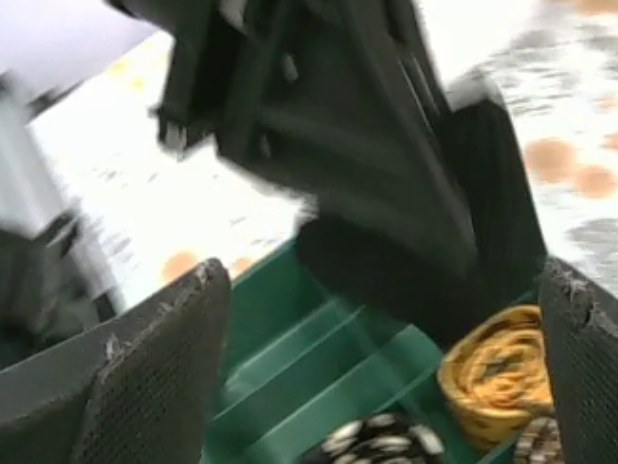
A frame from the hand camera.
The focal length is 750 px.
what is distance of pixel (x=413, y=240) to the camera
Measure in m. Around 0.245 m.
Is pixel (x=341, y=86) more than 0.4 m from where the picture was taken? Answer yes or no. No.
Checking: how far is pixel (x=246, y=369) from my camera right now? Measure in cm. Around 55.2 cm.
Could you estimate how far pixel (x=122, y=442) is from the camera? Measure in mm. Around 97 mm.
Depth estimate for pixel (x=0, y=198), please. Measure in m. Around 0.730 m.
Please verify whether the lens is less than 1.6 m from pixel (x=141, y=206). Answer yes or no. Yes.
